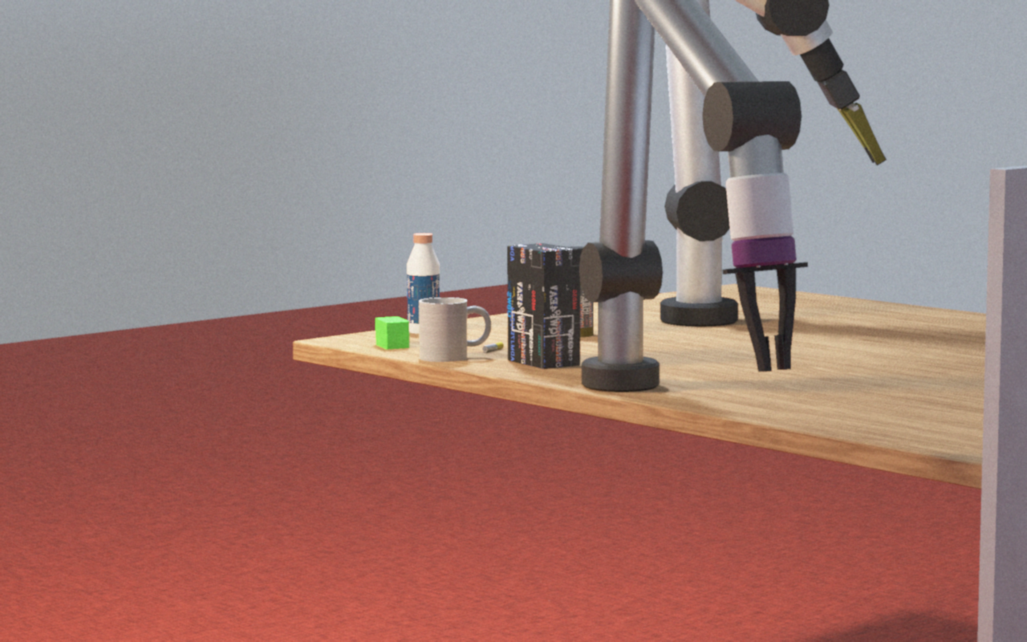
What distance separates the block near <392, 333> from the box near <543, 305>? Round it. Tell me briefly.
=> 1ft
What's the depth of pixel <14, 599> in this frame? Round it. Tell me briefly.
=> Estimated at 15ft.
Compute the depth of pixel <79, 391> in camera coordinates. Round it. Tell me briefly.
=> The depth is 23ft.
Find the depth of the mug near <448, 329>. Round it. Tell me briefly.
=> Close to 10ft.
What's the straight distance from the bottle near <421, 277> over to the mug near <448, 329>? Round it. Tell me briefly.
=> Somewhere around 1ft.
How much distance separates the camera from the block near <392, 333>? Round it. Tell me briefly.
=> That's 11ft.
